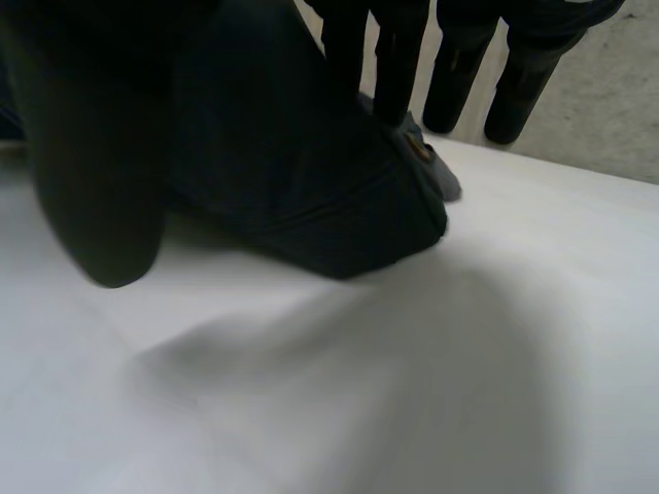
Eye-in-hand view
Operator: Is pixel [604, 126] in front of pixel [617, 318], as seen from the camera? Reply YES or NO.
Robot: NO
Operator: does the camera sit more than 60 millimeters from pixel [576, 365]
Reply YES or NO.
Robot: YES
Operator: What's the range from the camera to pixel [589, 163] in mm? No need to be exact.
Robot: Approx. 497 millimeters
